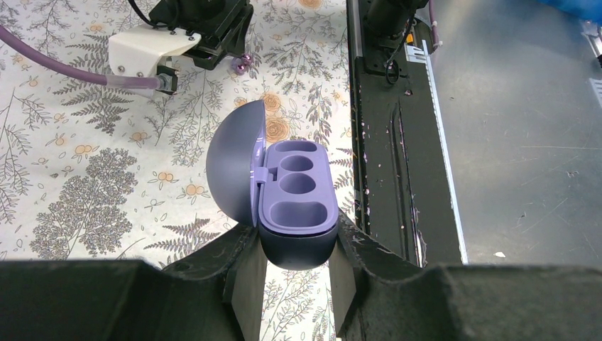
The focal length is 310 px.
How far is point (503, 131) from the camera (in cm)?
47.5
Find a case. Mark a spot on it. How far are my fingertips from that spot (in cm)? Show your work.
Where the fingertips would meet: at (297, 212), depth ≈ 14.9 cm
Case: at (270, 185), depth ≈ 11.1 cm
Ahead = object depth - fingertip depth = 11.1 - 14.9 = -3.8 cm
Right of the fingertips ≈ -0.9 cm
Down from the fingertips ≈ -1.5 cm
Straight-line distance = sqrt(ahead^2 + right^2 + down^2) = sqrt((-3.8)^2 + (-0.9)^2 + (-1.5)^2) = 4.2 cm
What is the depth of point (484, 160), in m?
0.445
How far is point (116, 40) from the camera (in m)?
0.261
